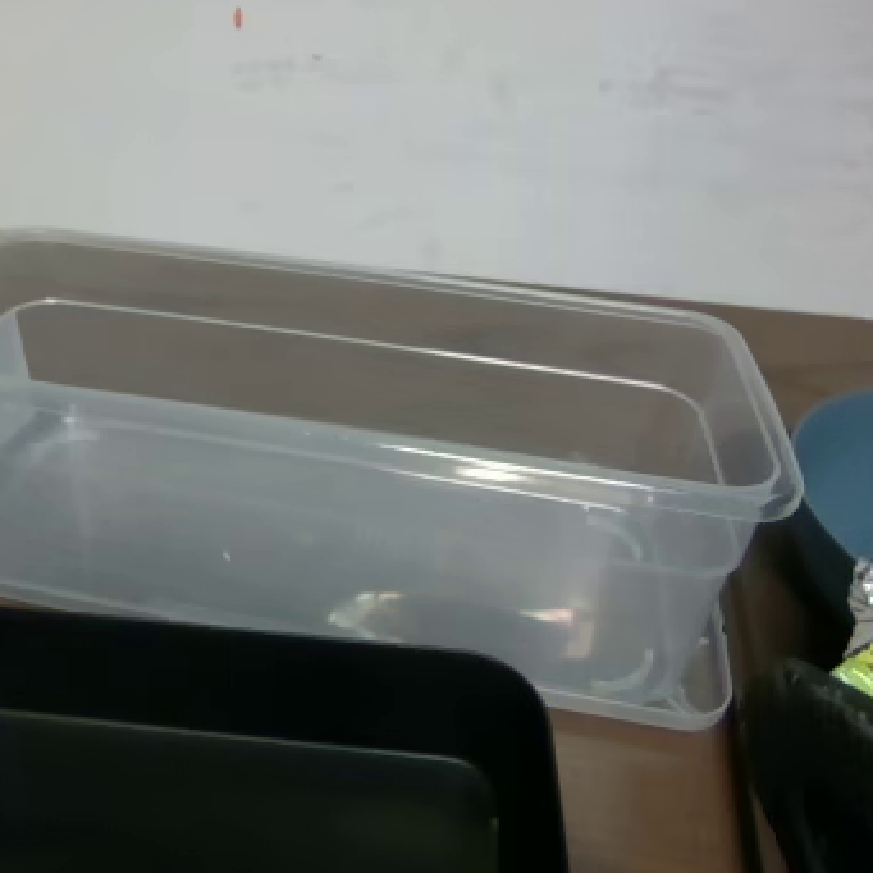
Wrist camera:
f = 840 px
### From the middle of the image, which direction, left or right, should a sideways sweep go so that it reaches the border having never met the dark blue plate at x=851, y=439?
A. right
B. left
B. left

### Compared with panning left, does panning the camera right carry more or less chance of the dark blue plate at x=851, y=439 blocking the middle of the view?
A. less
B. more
B. more

